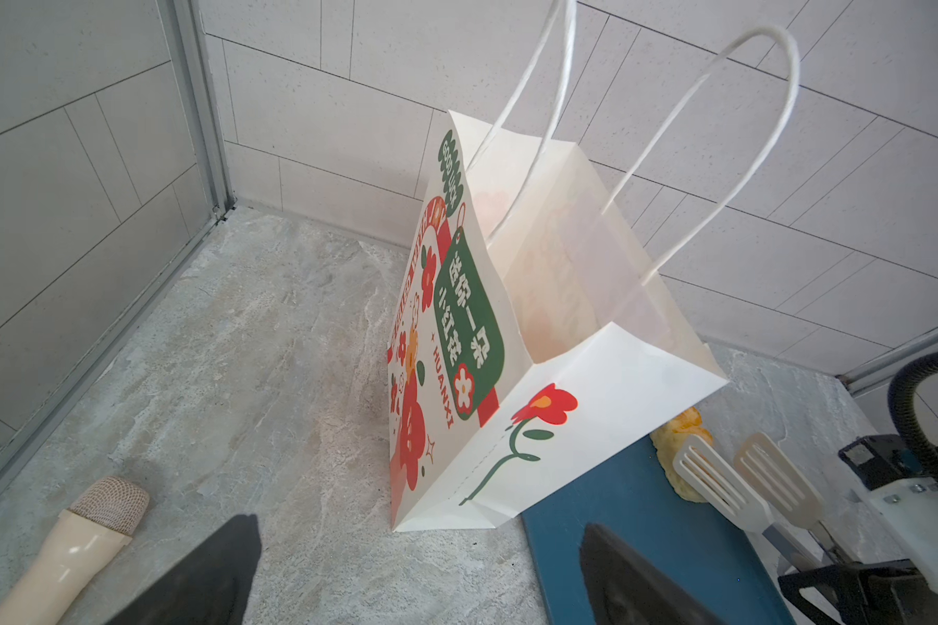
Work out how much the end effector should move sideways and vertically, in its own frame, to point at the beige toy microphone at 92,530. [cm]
It's 24.4 cm to the left and 15.3 cm down in the gripper's frame.
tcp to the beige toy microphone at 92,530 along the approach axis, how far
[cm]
Close to 11.4 cm.
